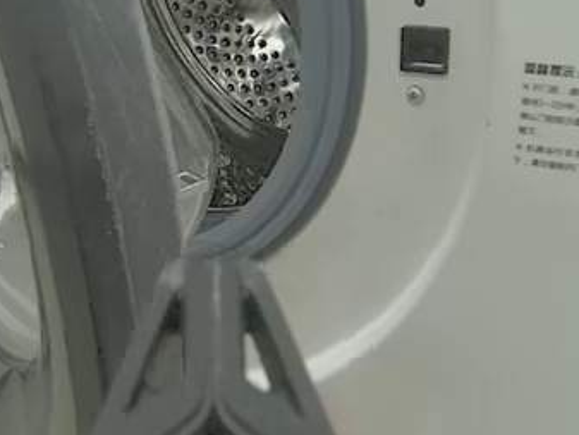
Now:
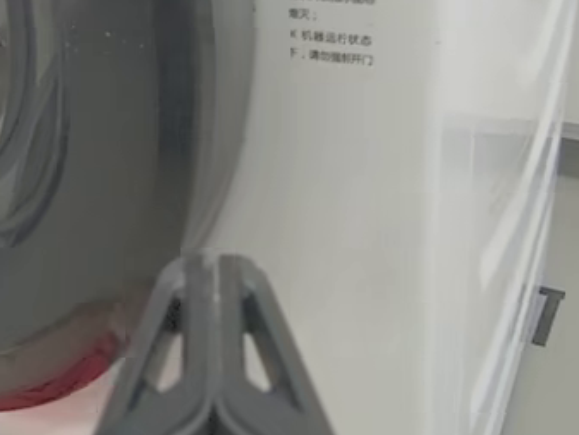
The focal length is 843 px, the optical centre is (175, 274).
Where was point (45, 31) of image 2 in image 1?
[324, 131]
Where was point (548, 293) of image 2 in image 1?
out of view
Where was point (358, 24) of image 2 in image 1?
[574, 141]
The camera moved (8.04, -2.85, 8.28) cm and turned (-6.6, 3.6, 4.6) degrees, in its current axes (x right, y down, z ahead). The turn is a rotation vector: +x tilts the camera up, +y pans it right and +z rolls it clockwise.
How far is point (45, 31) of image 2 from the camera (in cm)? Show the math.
In image 1: (324, 131)
Lens distortion: small
Without the rotation = (324, 131) rotated by (6.6, -3.6, -4.6) degrees = (257, 21)
Disparity in x = 257 - 45 = 212 px
Pixels from centre = 257 - 175 = 82 px
Depth = (focal length * move right - pixels from centre * move ahead) / disparity = (843 * 8.04 - 82 * 8.28) / 212 = (6777.72 - 678.96) / 212 = 6098.76 / 212 = 28.8 cm
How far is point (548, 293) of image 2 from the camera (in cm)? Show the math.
In image 1: out of view, so can't triangulate
Estimated depth: about 85.5 cm
